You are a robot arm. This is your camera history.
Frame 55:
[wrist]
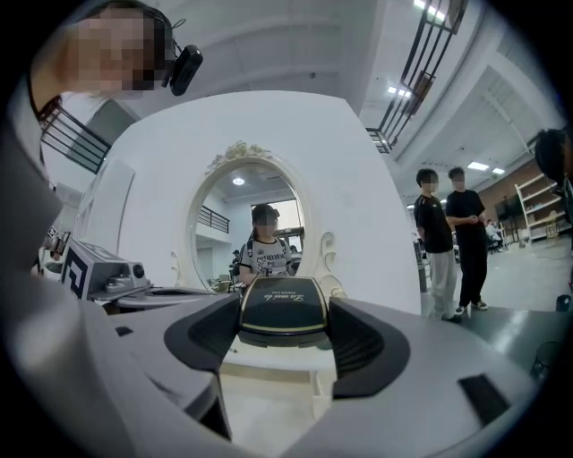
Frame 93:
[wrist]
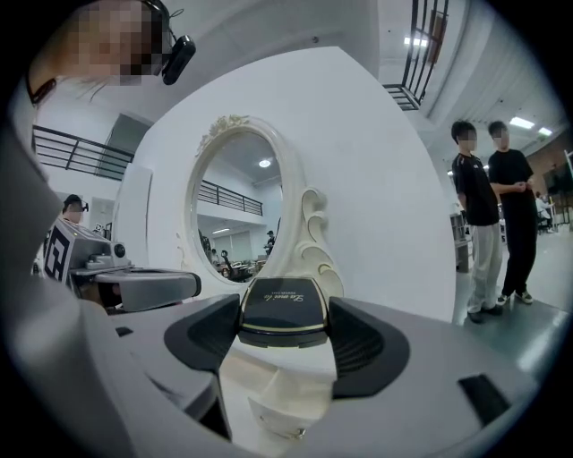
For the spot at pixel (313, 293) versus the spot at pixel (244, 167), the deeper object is the spot at pixel (244, 167).
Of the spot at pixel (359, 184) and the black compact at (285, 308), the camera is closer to the black compact at (285, 308).
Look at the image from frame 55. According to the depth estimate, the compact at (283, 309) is 10cm from the camera.
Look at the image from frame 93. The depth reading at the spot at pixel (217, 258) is 48cm.
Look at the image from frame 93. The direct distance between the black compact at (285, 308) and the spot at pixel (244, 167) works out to 46cm.
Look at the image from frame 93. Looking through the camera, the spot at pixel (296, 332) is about 8cm away.
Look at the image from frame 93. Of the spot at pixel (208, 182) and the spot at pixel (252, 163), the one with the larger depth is the spot at pixel (208, 182).
